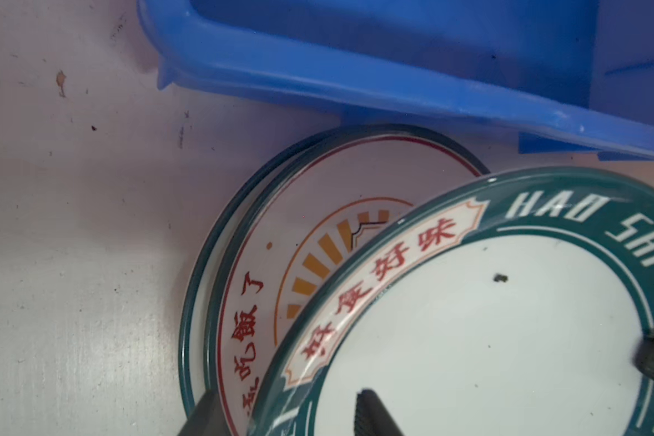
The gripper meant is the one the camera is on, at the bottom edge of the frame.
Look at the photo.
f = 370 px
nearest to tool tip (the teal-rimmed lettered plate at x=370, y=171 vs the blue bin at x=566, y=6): the teal-rimmed lettered plate
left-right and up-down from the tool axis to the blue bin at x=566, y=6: right 21.9 cm, up 8.4 cm
